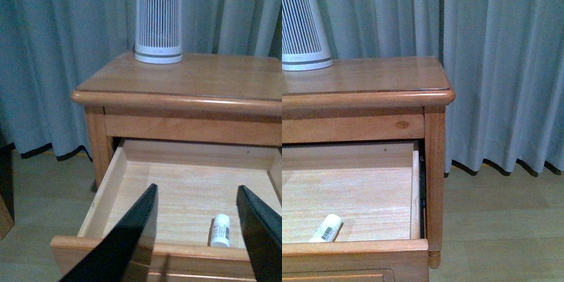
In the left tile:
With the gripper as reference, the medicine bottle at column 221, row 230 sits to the right.
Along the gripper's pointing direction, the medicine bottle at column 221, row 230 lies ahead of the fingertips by 141 mm.
